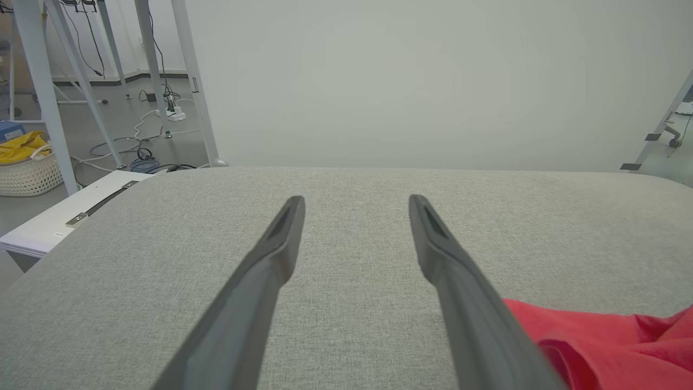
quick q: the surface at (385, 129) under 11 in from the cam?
no
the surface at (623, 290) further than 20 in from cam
no
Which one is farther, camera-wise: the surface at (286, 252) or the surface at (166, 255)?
Probably the surface at (166, 255).
